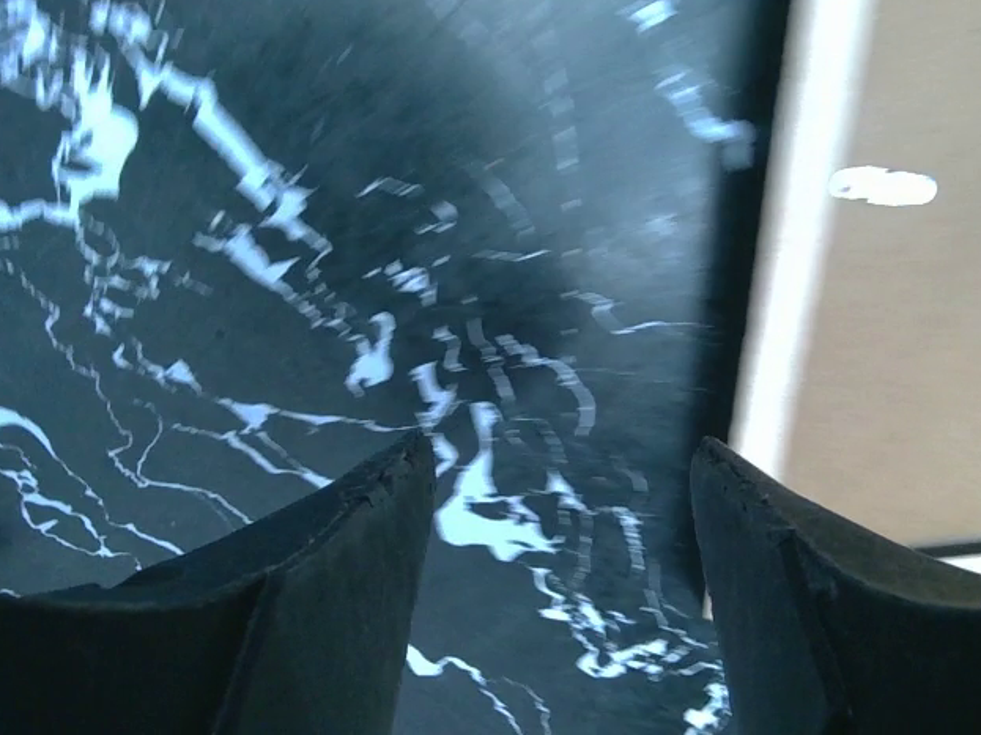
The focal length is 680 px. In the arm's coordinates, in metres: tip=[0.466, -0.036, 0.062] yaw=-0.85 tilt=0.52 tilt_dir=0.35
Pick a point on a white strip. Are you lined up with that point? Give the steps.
White strip: at (825, 62)
Spot straight below the gripper: (529, 370)
Offset right in the image ≈ 0.073 m
Offset up in the image ≈ 0.078 m
Image right, in the arm's axes = (cos(yaw), sin(yaw)) = (cos(-0.85), sin(-0.85)) = (0.660, -0.751)
Image up, in the arm's axes = (-sin(yaw), cos(yaw)) = (0.751, 0.660)
Move = offset right · image right + offset up · image up = 0.073 · (0.660, -0.751) + 0.078 · (0.751, 0.660) = (0.107, -0.003) m
Target = tip + move = (0.466, -0.036) + (0.107, -0.003) = (0.573, -0.039) m
Length of the move = √(0.107² + (-0.003)²) = 0.107 m
Lined up (within 0.02 m)? 0.107 ≥ 0.02, so no
